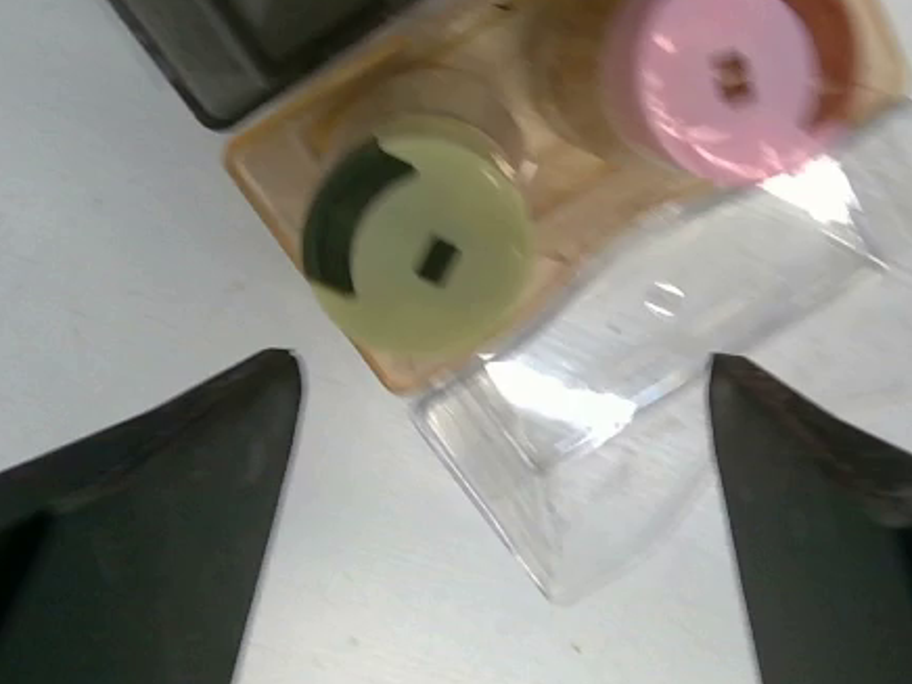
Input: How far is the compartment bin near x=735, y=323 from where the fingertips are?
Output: roughly 0.167 m
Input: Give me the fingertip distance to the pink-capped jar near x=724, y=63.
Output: roughly 0.073 m
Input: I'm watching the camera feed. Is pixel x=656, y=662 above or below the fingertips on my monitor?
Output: below
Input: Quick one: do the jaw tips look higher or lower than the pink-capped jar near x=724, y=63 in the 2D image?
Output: lower
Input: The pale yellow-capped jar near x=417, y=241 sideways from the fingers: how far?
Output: left by 0.017 m
